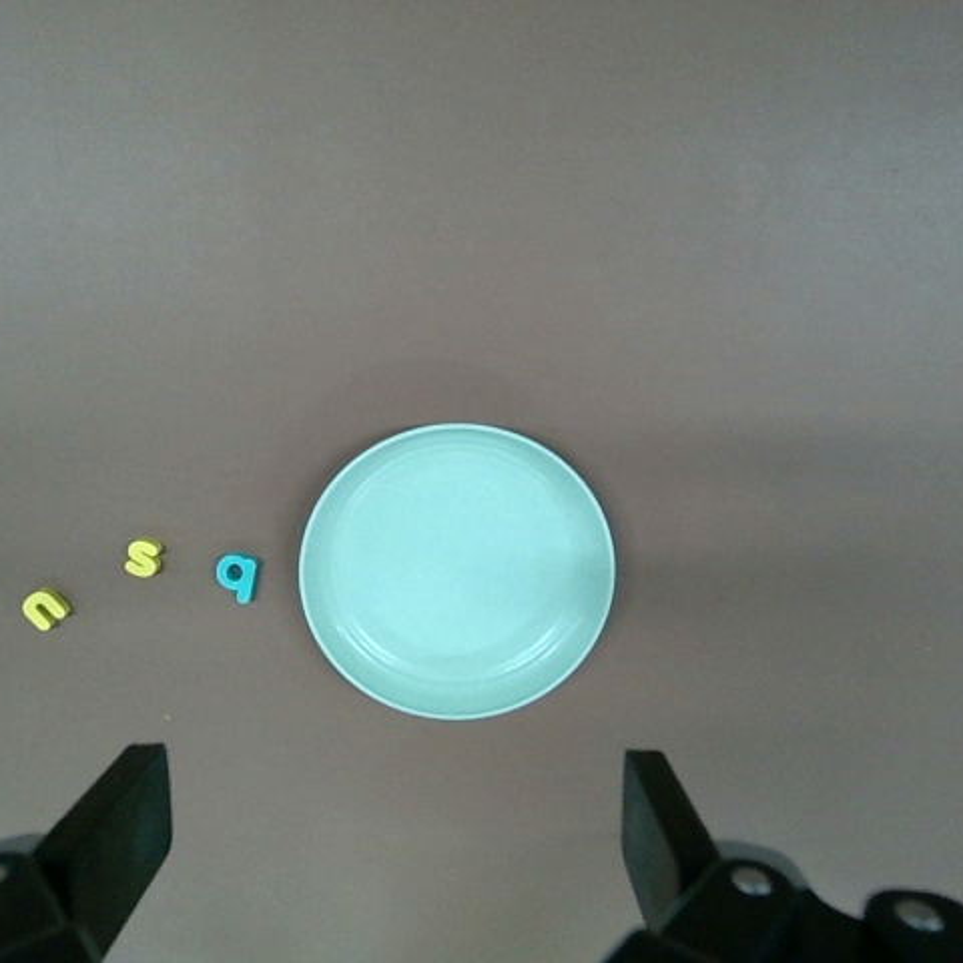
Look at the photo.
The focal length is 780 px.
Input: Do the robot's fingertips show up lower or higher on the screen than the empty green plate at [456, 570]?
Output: lower
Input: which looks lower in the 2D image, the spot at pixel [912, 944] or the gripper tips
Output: the spot at pixel [912, 944]
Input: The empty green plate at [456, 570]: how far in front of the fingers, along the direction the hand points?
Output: 0.344 metres
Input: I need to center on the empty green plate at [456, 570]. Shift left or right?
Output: right
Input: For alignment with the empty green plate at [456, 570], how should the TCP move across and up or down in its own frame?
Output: right: 0.015 metres, down: 0.037 metres
